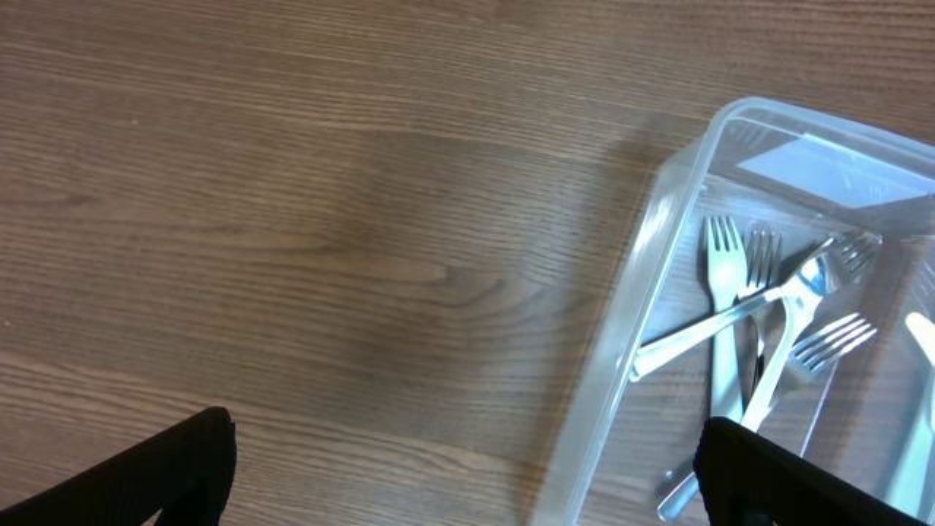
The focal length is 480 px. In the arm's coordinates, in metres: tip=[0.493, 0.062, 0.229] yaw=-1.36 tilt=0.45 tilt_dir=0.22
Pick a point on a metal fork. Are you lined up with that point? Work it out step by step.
Metal fork: at (815, 352)
Where the gripper would land: (470, 312)
Offset right in the picture ≈ 0.239 m
Offset up in the picture ≈ -0.027 m
Picture right, in the arm's axes = (cos(yaw), sin(yaw)) = (cos(-1.36), sin(-1.36)) = (0.209, -0.978)
Picture up, in the arm's axes = (-sin(yaw), cos(yaw)) = (0.978, 0.209)
Move = offset right · picture right + offset up · picture up = 0.239 · (0.209, -0.978) + (-0.027) · (0.978, 0.209) = (0.024, -0.239) m
Goal = tip + move = (0.493, 0.062) + (0.024, -0.239) = (0.517, -0.177) m
Distance to move = √(0.024² + (-0.239)²) = 0.240 m
Lined up (within 0.02 m)? 0.240 ≥ 0.02, so no
